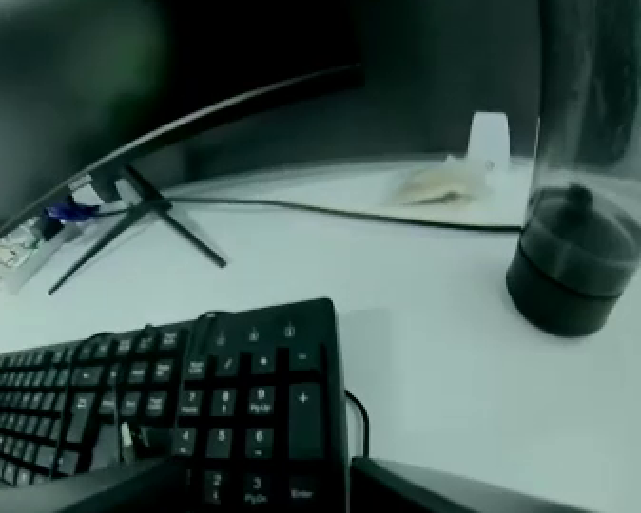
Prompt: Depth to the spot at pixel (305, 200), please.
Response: 30.1 centimetres

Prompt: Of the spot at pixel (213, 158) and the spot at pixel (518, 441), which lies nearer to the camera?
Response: the spot at pixel (518, 441)

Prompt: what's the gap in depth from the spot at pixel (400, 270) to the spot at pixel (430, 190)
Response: 5.3 centimetres

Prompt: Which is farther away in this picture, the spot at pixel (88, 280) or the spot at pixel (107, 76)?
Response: the spot at pixel (88, 280)

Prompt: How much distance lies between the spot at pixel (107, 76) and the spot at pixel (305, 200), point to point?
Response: 21.8 centimetres

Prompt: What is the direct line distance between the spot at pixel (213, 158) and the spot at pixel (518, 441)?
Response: 40.4 centimetres

